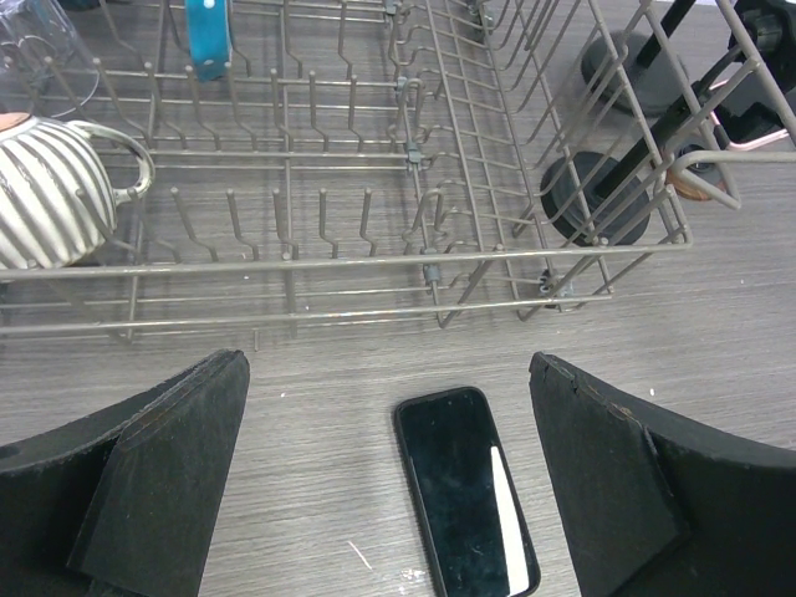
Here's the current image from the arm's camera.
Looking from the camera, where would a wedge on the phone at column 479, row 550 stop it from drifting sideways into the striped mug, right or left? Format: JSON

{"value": "left"}

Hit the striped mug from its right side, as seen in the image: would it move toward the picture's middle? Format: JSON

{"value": "no"}

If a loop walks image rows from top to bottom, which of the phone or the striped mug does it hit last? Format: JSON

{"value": "the phone"}

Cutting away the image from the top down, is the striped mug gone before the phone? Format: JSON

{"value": "yes"}

